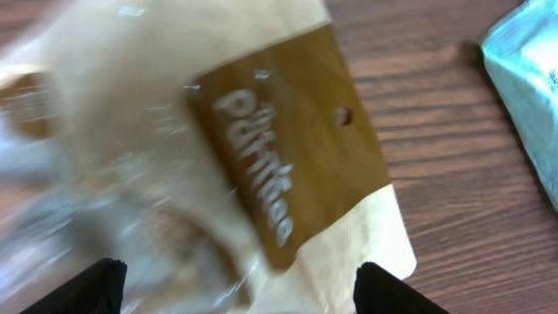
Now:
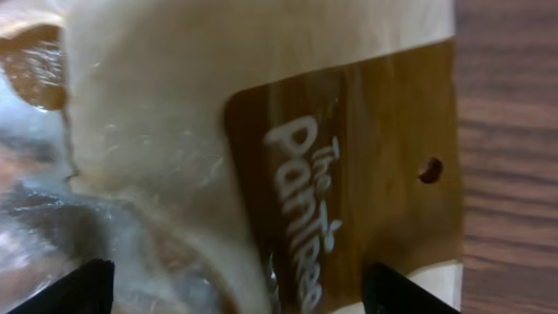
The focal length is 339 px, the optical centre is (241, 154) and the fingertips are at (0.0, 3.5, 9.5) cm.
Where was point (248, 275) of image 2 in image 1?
[232, 219]
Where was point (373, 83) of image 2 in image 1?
[282, 59]
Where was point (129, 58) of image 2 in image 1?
[101, 79]
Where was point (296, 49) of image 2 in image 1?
[220, 44]
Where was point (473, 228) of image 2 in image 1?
[390, 156]
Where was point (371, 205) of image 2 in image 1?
[310, 151]
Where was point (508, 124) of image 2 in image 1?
[388, 73]
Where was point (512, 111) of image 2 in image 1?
[387, 64]
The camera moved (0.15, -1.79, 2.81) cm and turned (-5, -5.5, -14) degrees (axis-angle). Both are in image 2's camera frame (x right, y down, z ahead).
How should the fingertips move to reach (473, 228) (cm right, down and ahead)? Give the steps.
Same point in image 1: (390, 156)
Lens distortion: small
With the camera's turn undone = (390, 156) rotated by (5, 5.5, 14) degrees = (429, 168)
Parallax in y = 168 - 228 = -60 px
Pixels from centre = 168 - 154 = 14 px
Depth = (focal length * move down - pixels from centre * move ahead) / parallax = (339 * (-1.79) - 14 * 2.81) / (-60) = (-606.81 - 39.34) / (-60) = -646.15 / (-60) = 10.8 cm
Right of the camera = (x - centre x) * depth / focal length = (473 - 241) * 10.8 / 339 = 7.4 cm
Down from the camera = (y - centre y) * depth / focal length = (228 - 154) * 10.8 / 339 = 2.4 cm
From the fingertips = (right, down, depth) - fingertips = (7.4, 2.4, 10.8) - (0.0, 3.5, 9.5) = (7.4, -1.1, 1.3) cm
Between the fingers? no
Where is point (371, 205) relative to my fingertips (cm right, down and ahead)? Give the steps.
Same point in image 1: (310, 151)
Lens distortion: small
With the camera's turn undone = (310, 151) rotated by (5, 5.5, 14) degrees = (347, 142)
Parallax in y = 142 - 205 = -63 px
Pixels from centre = 142 - 154 = -12 px
Depth = (focal length * move down - pixels from centre * move ahead) / parallax = (339 * (-1.79) - (-12) * 2.81) / (-63) = (-606.81 - (-33.72)) / (-63) = -573.09 / (-63) = 9.1 cm
Right of the camera = (x - centre x) * depth / focal length = (371 - 241) * 9.1 / 339 = 3.5 cm
Down from the camera = (y - centre y) * depth / focal length = (205 - 154) * 9.1 / 339 = 1.4 cm
From the fingertips = (right, down, depth) - fingertips = (3.5, 1.4, 9.1) - (0.0, 3.5, 9.5) = (3.5, -2.1, -0.4) cm
Between the fingers? no
